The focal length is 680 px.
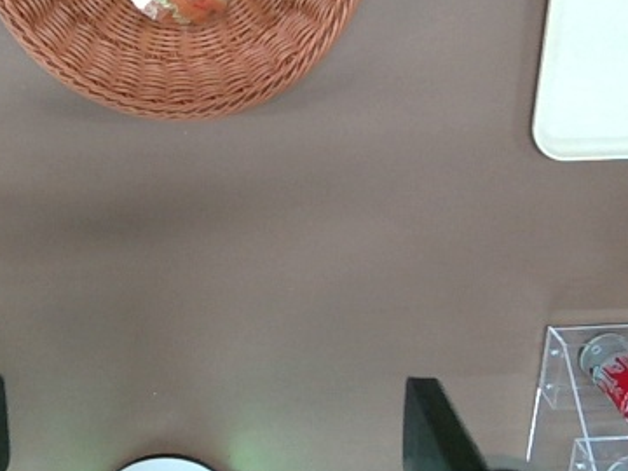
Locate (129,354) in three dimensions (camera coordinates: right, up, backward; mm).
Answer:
(-182, -117, -669)

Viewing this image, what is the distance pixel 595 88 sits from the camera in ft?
1.994

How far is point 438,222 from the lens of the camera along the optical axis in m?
0.647

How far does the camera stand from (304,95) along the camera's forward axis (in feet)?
1.897

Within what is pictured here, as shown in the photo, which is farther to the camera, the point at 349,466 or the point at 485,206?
the point at 349,466

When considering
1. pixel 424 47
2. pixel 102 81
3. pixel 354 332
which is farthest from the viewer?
pixel 354 332

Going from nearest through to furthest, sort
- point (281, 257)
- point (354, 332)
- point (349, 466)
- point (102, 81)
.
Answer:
point (102, 81), point (281, 257), point (354, 332), point (349, 466)

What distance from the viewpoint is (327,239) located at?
2.100 feet

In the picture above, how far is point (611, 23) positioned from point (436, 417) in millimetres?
552

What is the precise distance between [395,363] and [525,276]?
156mm

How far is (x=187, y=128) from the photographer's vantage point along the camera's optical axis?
1.895 ft

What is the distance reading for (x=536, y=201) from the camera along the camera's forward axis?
0.649 metres

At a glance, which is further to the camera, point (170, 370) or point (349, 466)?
point (349, 466)

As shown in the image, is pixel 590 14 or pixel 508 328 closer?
pixel 590 14

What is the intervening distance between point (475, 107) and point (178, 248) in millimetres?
297

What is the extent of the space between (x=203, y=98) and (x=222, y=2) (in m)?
0.087

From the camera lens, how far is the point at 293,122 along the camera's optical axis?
0.588 m

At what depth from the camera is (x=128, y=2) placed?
0.520m

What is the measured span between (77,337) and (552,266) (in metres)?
0.467

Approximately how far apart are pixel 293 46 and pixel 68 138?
0.215 metres

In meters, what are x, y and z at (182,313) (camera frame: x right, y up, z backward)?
(-0.128, -0.074, -0.656)

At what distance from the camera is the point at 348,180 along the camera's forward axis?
24.30 inches

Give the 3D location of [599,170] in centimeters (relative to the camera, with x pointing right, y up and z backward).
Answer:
(26.3, 6.2, -64.3)
